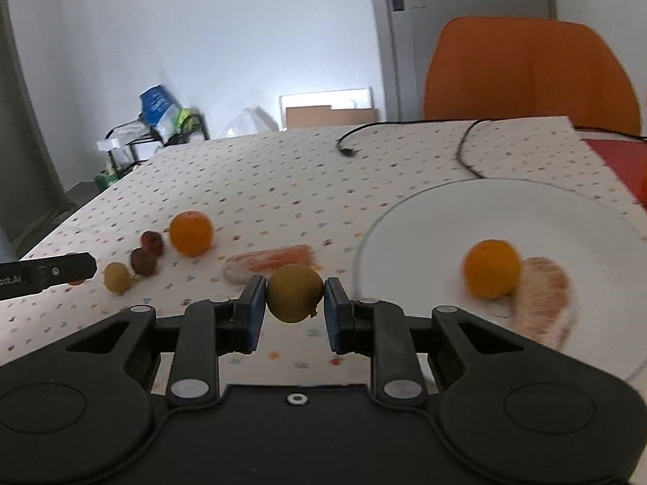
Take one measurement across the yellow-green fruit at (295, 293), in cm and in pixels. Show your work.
Real span ≈ 2.2 cm
Edge pixels: (295, 264), (295, 322)
Span in the image = 322 - 264 = 58 px
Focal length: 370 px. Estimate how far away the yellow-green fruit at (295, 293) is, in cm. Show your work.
Distance from the camera = focal length × real span / span in the image = 370 × 2.2 / 58 = 14.0 cm
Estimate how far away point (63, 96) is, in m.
2.126
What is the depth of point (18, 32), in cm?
192.3
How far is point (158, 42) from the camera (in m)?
1.793
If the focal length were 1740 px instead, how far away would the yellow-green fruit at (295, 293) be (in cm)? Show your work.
Distance from the camera = focal length × real span / span in the image = 1740 × 2.2 / 58 = 66.0 cm
